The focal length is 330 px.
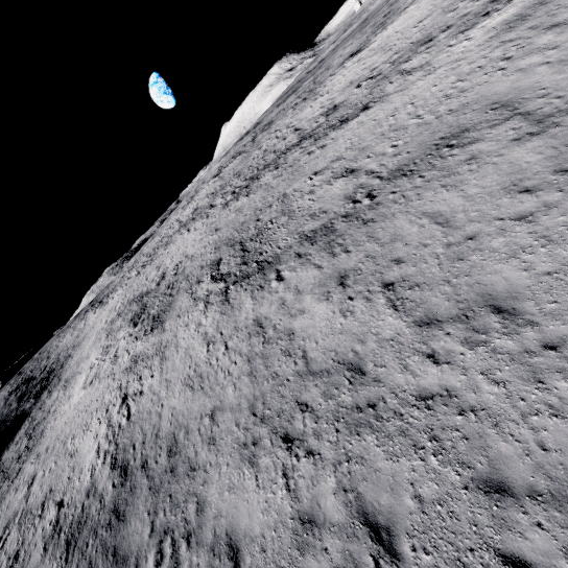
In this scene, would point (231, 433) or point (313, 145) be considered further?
point (313, 145)

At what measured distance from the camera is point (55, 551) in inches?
548

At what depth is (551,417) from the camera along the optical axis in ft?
21.1

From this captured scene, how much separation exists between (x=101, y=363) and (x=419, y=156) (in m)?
30.2

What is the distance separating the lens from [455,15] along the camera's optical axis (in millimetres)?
22155

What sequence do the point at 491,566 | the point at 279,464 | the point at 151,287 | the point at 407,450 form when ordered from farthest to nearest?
the point at 151,287 → the point at 279,464 → the point at 407,450 → the point at 491,566

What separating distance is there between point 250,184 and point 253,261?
16807 mm

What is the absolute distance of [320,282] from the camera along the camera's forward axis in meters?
14.0

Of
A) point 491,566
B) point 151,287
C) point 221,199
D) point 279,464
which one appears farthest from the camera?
point 221,199

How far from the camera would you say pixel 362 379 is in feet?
31.4

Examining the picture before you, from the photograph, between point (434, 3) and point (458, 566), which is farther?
point (434, 3)

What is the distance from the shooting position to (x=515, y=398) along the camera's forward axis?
6.97m

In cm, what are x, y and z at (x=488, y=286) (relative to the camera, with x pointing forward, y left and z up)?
(894, -533, -7)

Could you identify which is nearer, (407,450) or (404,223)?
(407,450)

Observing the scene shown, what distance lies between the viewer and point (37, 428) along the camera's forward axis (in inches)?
1289

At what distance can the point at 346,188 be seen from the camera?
17.9 meters

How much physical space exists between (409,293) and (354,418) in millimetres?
4120

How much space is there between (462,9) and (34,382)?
70.5 m

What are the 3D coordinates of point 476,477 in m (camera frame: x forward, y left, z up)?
(6.53, -3.68, -3.72)

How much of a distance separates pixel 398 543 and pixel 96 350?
39165 millimetres

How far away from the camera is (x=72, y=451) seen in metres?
20.1

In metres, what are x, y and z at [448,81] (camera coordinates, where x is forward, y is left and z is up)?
(17.38, -8.36, 10.32)

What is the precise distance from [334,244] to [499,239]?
668 cm
